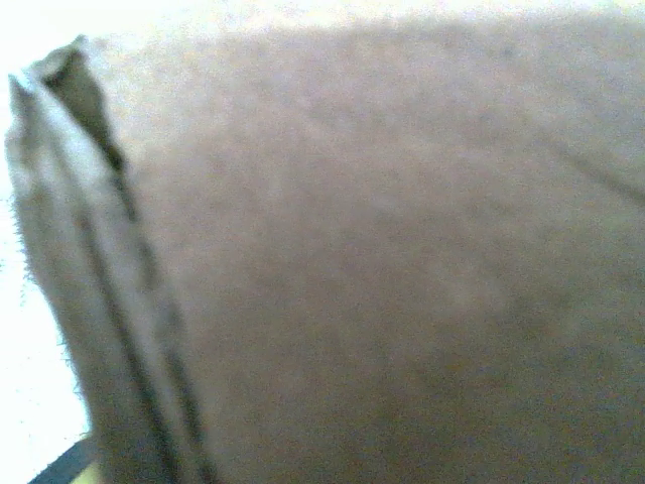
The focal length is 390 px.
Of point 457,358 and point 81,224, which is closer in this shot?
point 457,358

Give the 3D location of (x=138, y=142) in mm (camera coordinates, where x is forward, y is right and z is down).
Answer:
(213, -102, -55)

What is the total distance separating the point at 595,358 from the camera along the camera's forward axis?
16.6cm

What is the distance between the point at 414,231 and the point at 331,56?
123 millimetres

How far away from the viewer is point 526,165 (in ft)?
0.678

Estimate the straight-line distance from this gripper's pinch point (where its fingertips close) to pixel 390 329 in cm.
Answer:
8.4

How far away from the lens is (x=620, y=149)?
0.688 feet

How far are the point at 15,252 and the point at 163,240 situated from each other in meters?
0.070

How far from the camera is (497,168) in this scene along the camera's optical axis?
20.5 centimetres

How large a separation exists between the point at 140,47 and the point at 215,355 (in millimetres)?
197

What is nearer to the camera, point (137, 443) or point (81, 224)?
point (137, 443)

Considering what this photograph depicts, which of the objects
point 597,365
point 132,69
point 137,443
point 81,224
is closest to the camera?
point 137,443

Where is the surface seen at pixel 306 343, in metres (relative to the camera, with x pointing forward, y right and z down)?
(0.171, -0.008, 0.044)

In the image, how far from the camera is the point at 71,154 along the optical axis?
21.0 cm

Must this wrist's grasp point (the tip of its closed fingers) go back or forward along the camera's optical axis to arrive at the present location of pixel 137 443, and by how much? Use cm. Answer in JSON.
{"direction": "back", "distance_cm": 3.2}

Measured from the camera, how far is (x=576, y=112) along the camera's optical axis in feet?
0.724

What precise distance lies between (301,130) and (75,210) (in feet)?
0.405

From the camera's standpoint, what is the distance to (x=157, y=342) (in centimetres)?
16.9

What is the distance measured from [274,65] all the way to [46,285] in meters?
0.170

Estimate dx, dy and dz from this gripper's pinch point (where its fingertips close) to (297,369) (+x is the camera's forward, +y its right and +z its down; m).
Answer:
(0.072, -0.014, 0.019)

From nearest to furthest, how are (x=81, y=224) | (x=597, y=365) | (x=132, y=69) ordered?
1. (x=597, y=365)
2. (x=81, y=224)
3. (x=132, y=69)

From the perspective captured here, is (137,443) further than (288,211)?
No

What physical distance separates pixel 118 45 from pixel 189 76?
0.180ft

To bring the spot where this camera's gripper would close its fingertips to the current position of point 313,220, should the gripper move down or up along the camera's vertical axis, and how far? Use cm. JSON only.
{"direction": "up", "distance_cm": 4.5}

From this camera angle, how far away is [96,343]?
0.554ft

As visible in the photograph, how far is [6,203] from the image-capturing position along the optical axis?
19.9 centimetres

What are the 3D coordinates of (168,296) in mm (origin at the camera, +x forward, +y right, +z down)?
(179, -72, 25)
